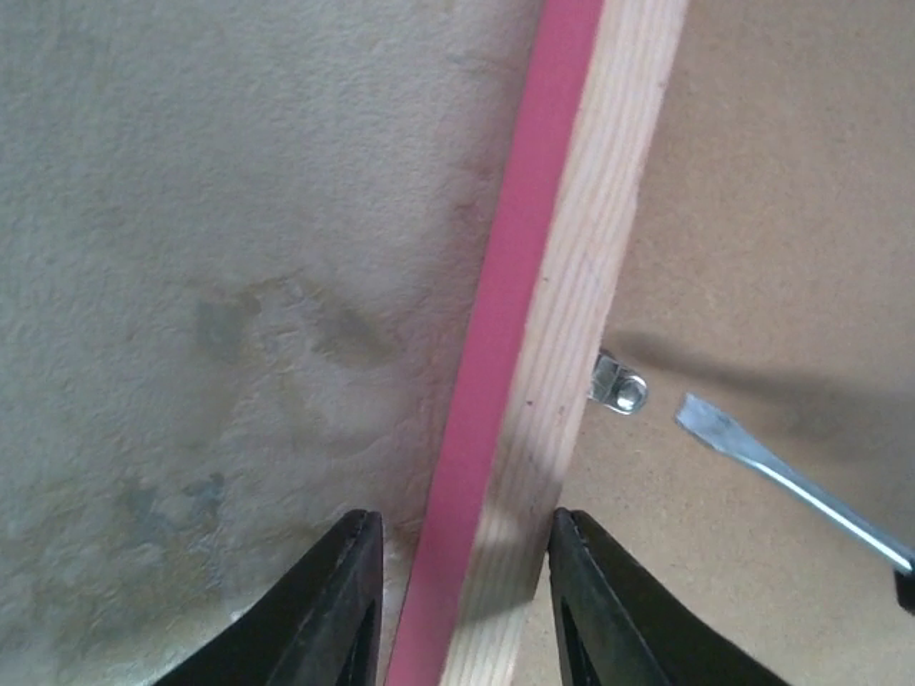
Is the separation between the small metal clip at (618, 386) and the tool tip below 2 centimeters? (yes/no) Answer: No.
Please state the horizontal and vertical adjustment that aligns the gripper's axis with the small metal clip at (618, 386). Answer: 2.6 centimeters right / 2.3 centimeters up.
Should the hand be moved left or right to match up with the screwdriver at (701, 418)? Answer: Right.
